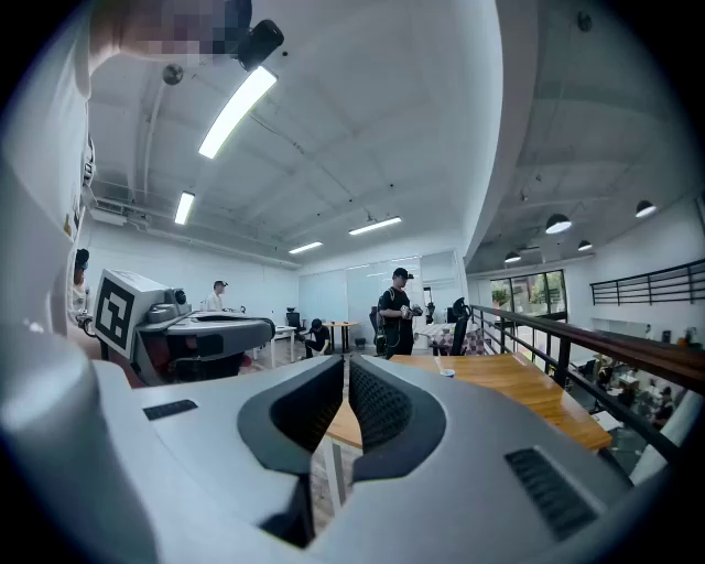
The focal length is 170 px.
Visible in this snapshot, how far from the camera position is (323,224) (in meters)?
4.66

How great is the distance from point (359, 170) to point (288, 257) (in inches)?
164.36

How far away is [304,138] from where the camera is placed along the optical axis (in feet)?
7.07

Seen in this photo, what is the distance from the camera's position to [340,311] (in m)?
5.20

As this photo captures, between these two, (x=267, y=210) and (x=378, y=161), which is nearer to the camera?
(x=378, y=161)

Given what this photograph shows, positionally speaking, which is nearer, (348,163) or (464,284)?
(348,163)

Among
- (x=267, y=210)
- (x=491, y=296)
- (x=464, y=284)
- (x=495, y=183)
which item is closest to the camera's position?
(x=495, y=183)

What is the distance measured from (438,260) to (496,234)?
119.75 inches

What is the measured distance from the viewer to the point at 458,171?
2019 mm

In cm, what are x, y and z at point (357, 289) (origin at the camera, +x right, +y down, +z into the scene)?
(20.6, 29.2, 496.3)

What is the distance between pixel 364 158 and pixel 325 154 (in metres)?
0.69

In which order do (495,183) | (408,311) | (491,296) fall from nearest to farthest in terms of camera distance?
(495,183) < (408,311) < (491,296)

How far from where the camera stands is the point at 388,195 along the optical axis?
3550 mm

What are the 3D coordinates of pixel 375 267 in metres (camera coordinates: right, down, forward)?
(0.700, -0.350, 4.722)

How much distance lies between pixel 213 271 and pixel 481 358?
6.09 meters

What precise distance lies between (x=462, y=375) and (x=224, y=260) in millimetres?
6030

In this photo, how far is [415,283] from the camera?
4041 millimetres

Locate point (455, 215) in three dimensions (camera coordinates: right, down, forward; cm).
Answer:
(256.4, -156.6, 355.5)

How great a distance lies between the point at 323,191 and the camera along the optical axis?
139.37 inches

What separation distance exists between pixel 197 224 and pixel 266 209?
6.592 ft

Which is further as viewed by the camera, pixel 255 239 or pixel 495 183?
pixel 255 239

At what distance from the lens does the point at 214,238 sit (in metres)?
4.01

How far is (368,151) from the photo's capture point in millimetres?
2474
